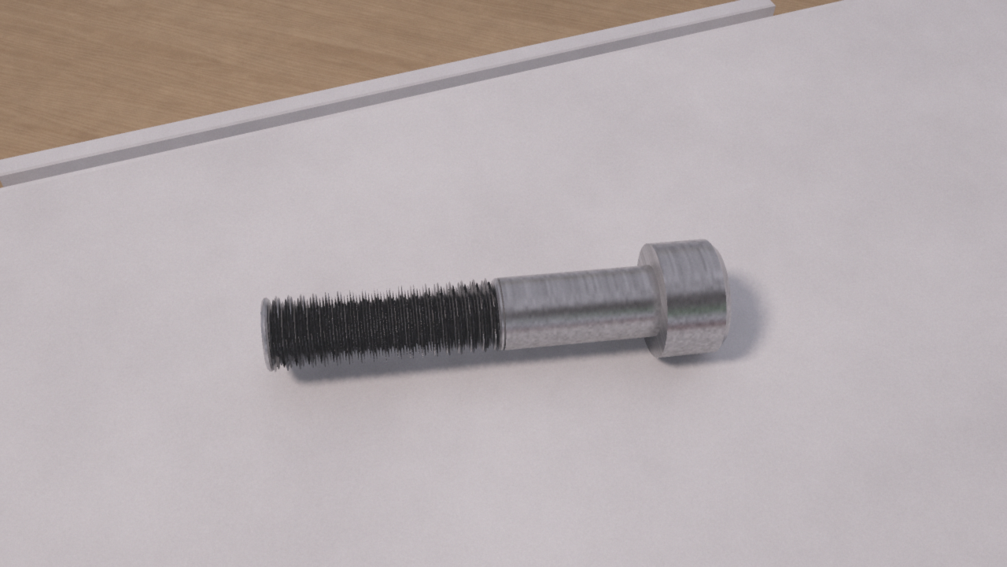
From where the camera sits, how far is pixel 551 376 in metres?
0.284

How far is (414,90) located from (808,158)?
0.272 m

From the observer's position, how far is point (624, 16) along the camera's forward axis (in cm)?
286.0

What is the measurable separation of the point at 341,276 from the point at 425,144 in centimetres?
6.3

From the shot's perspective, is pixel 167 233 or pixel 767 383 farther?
pixel 167 233

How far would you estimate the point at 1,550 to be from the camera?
0.804 feet

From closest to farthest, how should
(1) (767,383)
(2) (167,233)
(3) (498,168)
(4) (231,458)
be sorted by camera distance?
(4) (231,458)
(1) (767,383)
(2) (167,233)
(3) (498,168)

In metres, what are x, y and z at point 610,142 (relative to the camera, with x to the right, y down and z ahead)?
(0.036, -0.047, 0.349)

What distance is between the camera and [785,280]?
31.1cm

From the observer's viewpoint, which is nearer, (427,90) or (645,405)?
(645,405)

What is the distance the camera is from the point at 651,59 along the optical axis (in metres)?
0.381

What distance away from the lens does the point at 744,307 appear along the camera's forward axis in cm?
30.3

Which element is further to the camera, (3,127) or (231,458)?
(3,127)

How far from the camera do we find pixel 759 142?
0.352m

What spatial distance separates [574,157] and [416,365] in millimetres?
98

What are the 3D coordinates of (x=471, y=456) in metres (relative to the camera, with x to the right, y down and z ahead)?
(-0.008, 0.044, 0.267)

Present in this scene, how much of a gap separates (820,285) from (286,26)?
2.646 m

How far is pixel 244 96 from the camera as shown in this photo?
257.7 cm

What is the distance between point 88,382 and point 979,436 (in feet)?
0.775

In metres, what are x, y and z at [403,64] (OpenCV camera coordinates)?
(-0.255, -0.560, 2.684)

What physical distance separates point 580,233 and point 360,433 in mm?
96

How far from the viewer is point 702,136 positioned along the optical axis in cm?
35.3

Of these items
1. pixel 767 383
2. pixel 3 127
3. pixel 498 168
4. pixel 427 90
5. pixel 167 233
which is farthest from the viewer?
pixel 3 127
